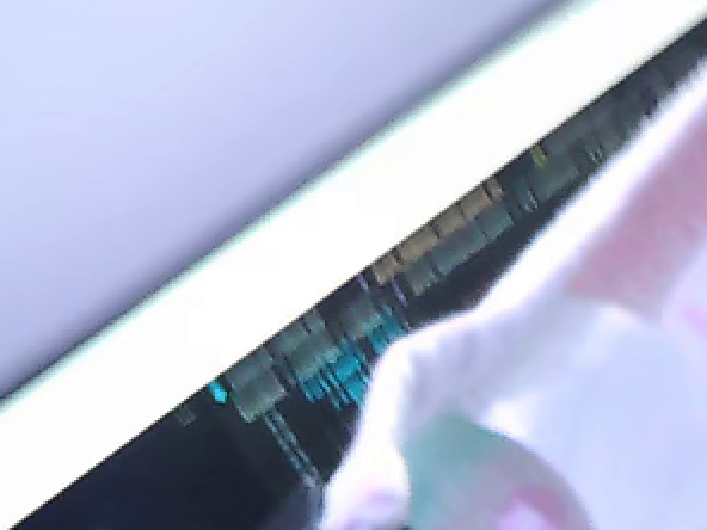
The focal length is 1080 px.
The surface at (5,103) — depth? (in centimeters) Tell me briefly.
From the lens, the surface at (5,103) is about 32.1 cm away.
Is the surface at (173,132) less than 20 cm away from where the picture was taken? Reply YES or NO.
NO
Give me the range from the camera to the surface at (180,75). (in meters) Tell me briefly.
Along the camera's viewing axis, the surface at (180,75) is 0.343 m out.
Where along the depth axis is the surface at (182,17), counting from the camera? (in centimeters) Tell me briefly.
The distance from the camera to the surface at (182,17) is 34.3 cm.
